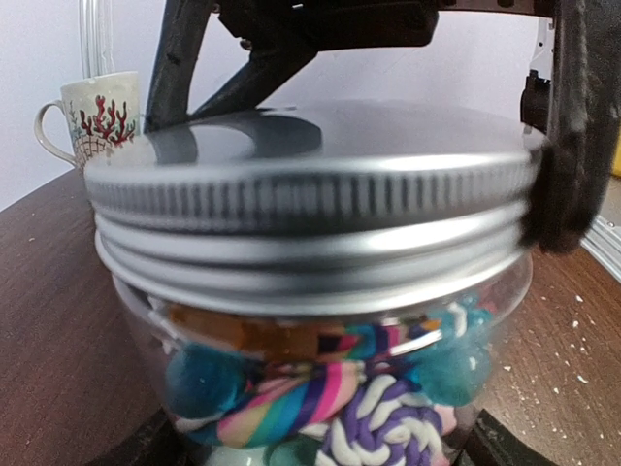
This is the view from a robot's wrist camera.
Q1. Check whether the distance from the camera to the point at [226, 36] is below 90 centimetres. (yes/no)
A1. yes

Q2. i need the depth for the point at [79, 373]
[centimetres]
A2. 12.4

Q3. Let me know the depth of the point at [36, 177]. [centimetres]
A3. 39.9

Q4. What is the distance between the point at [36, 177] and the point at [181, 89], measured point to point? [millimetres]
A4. 547

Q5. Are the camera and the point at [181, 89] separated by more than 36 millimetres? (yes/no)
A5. yes

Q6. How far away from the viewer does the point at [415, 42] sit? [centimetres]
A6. 9.5

